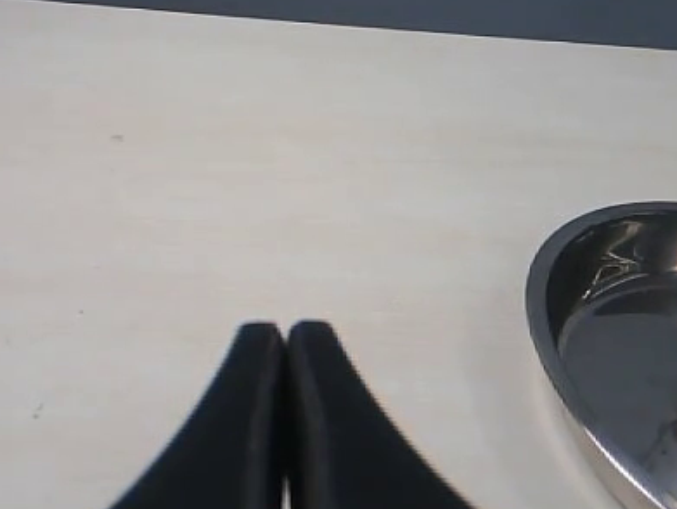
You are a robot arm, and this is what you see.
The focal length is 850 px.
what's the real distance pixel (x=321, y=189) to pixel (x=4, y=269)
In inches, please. Approximately 7.1 inches.
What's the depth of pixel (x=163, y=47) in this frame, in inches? Around 24.2 inches.
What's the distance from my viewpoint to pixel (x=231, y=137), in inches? Approximately 20.5 inches.
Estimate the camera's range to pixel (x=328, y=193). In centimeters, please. Roughly 48.9 centimeters from the viewpoint.
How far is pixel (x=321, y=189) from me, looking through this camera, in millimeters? 491 millimeters from the camera.
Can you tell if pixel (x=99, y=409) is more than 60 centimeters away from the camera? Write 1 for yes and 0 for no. 0
